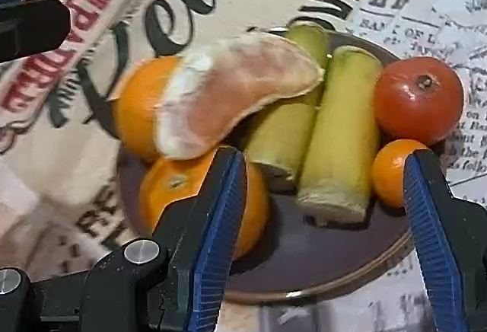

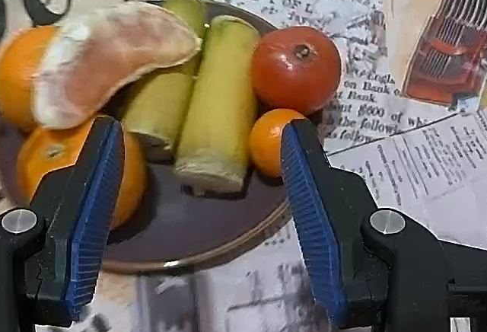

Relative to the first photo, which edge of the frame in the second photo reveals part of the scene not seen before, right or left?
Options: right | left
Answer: right
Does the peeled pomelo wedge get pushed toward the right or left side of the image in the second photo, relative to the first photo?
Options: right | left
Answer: left
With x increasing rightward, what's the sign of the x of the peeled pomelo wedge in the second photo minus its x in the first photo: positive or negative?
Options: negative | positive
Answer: negative
